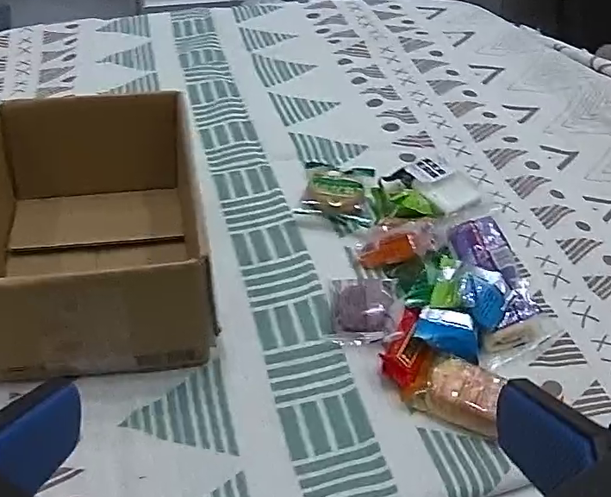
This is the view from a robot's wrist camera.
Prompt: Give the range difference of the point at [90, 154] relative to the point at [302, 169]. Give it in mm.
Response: -81

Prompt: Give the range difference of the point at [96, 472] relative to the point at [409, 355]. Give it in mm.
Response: -63

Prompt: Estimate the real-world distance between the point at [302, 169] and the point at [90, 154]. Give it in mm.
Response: 189

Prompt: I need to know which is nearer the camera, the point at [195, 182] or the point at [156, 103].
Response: point at [195, 182]

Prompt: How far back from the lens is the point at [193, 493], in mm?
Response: 349

